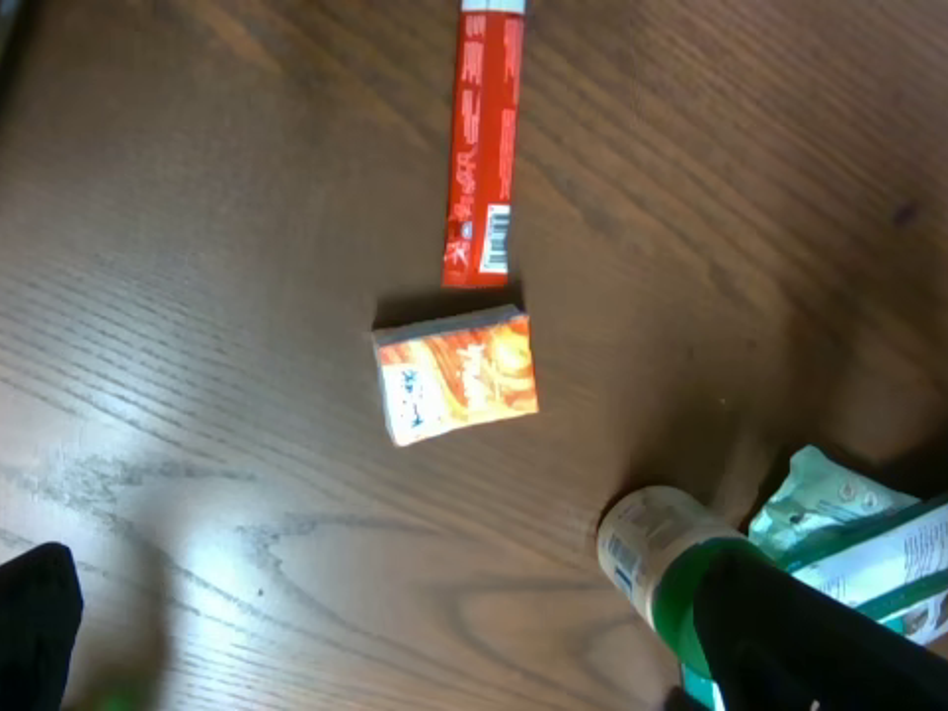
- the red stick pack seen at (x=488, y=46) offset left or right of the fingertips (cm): right: 4.8
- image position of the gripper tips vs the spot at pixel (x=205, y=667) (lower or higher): higher
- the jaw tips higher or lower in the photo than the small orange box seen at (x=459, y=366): lower
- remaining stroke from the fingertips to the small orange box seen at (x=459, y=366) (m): 0.194
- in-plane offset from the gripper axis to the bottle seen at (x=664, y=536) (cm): right: 14.4, down: 15.3
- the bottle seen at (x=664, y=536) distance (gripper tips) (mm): 277
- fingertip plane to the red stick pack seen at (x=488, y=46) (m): 0.246
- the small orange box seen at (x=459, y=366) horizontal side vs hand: right
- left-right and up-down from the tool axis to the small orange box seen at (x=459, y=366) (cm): right: 3.6, down: 6.3
